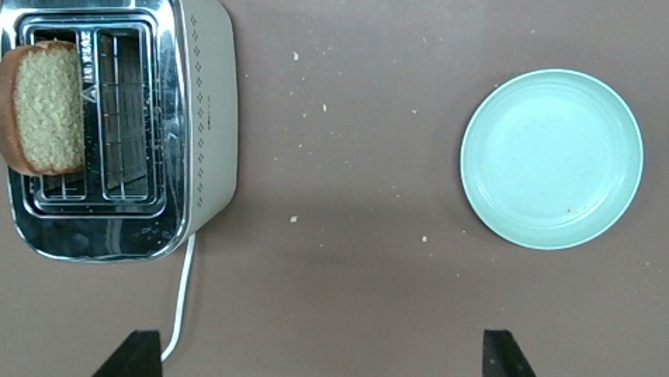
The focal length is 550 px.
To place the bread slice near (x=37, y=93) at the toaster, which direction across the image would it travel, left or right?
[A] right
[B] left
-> [A]
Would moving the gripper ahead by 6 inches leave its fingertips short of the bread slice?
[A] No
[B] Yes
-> [B]
